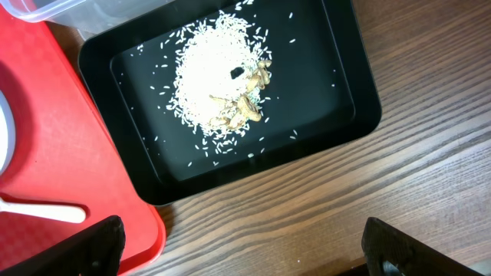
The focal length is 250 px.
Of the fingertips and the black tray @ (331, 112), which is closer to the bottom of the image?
the fingertips
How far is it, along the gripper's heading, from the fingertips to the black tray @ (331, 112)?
19.7 centimetres
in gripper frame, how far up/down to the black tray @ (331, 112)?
down by 2.0 centimetres
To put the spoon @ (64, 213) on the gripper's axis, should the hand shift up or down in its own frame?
down
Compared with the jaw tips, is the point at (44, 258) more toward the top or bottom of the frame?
bottom
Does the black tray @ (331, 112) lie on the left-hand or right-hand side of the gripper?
right
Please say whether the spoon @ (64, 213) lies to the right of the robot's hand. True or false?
false
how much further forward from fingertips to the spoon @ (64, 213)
17.0 centimetres
